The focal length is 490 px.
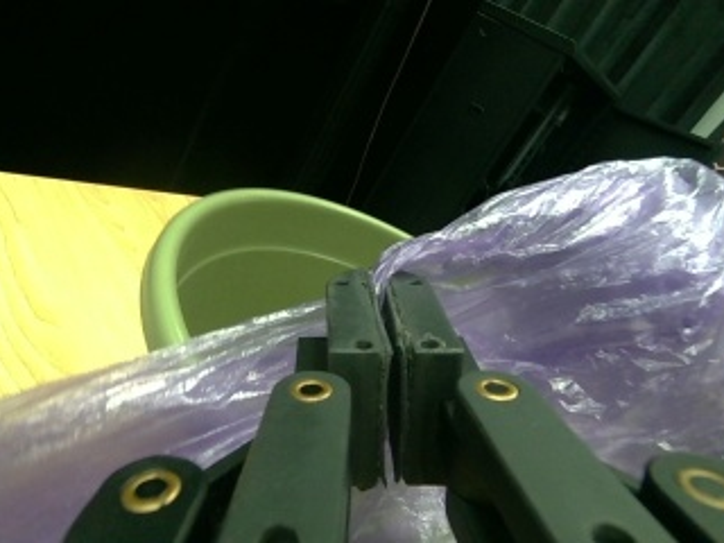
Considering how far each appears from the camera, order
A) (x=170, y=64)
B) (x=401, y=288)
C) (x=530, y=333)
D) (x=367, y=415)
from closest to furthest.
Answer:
1. (x=367, y=415)
2. (x=401, y=288)
3. (x=530, y=333)
4. (x=170, y=64)

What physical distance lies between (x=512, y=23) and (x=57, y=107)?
1257mm

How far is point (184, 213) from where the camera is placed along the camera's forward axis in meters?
0.19

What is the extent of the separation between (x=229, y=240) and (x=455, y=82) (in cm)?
146.5

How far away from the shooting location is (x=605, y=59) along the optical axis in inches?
78.14

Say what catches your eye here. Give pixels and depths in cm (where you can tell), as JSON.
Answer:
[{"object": "purple film", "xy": [600, 272]}, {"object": "bucket", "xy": [238, 256], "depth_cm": 24.3}]

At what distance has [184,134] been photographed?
1412mm

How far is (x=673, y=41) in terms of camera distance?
6.192 ft

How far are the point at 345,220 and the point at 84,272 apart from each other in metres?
0.27

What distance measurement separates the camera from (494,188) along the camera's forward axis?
204.6cm

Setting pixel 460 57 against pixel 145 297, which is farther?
pixel 460 57

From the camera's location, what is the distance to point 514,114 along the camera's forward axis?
1.49m

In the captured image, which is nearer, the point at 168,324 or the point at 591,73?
the point at 168,324

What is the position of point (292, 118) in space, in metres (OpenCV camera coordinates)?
(-0.222, -0.487, 1.558)

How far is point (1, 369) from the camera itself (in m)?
0.30

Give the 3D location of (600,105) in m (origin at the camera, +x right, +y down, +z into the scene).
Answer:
(0.862, -0.604, 1.832)

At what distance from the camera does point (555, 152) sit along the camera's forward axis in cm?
194.7

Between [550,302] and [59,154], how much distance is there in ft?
4.78
